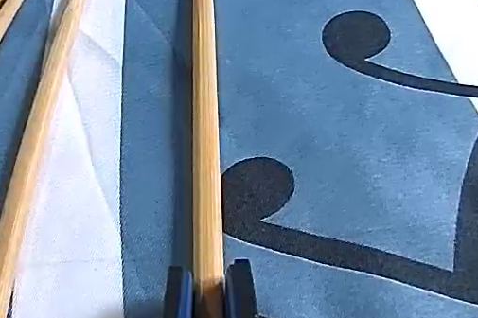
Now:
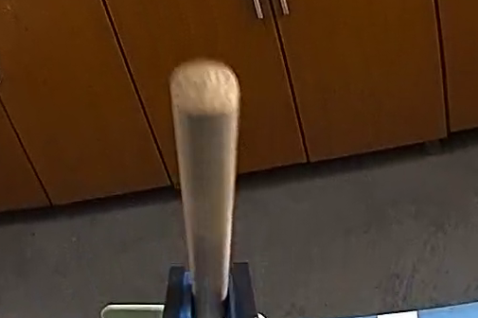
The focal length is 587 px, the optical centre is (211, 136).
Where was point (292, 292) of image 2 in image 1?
hidden
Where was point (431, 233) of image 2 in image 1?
out of view
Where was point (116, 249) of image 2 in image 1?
out of view
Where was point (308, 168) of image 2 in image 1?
out of view
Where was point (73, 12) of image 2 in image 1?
out of view
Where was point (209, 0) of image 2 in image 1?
out of view
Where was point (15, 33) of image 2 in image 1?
out of view
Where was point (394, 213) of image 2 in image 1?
out of view
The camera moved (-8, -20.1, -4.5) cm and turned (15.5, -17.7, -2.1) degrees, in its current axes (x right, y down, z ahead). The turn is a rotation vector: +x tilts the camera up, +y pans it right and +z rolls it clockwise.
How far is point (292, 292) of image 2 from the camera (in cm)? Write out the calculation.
Same point in image 1: hidden, so can't triangulate
Depth by eye ≈ 126.2 cm
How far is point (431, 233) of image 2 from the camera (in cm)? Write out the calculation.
Same point in image 1: out of view, so can't triangulate
Depth by eye ≈ 127.5 cm
